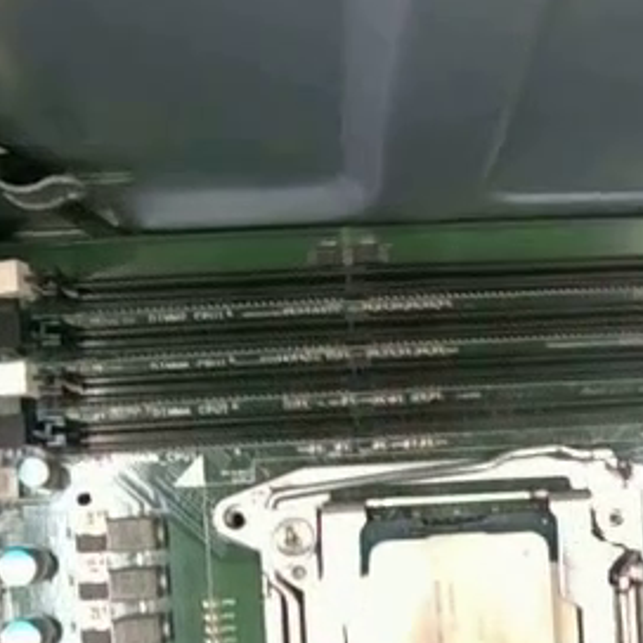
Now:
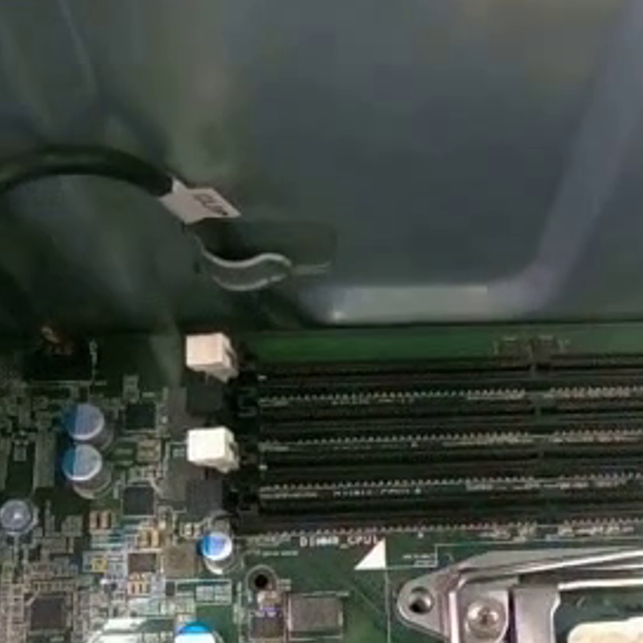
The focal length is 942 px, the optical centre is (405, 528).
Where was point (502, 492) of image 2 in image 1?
[316, 409]
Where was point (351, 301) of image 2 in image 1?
[161, 208]
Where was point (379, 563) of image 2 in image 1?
[197, 480]
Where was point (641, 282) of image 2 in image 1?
[457, 189]
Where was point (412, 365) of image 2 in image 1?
[227, 277]
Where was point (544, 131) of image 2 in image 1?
[305, 70]
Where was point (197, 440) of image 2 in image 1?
out of view
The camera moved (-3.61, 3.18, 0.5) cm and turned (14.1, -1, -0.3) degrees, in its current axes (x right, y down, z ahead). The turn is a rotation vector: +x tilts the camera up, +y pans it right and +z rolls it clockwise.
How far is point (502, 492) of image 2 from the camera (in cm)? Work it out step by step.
In image 1: (316, 409)
Lens distortion: small
Corrected for the turn = (316, 409) rotated by (-14.1, 1, 0.3) degrees = (333, 642)
Shift in x = 333 − 502 = -169 px
Pixels from centre = 333 − 405 = -72 px
Depth = (focal length × move right − pixels from centre × move ahead) / shift = (942 × (-3.61) − (-72) × 0.5) / (-169) = (-3400.62 − (-36)) / (-169) = -3364.62 / (-169) = 19.9 cm
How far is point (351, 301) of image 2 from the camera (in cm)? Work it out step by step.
In image 1: (161, 208)
Lens distortion: small
Corrected for the turn = (161, 208) rotated by (-14.1, 1, 0.3) degrees = (191, 451)
Shift in x = 191 − 351 = -160 px
Pixels from centre = 191 − 405 = -214 px
Depth = (focal length × move right − pixels from centre × move ahead) / shift = (942 × (-3.61) − (-214) × 0.5) / (-160) = (-3400.62 − (-107)) / (-160) = -3293.62 / (-160) = 20.6 cm
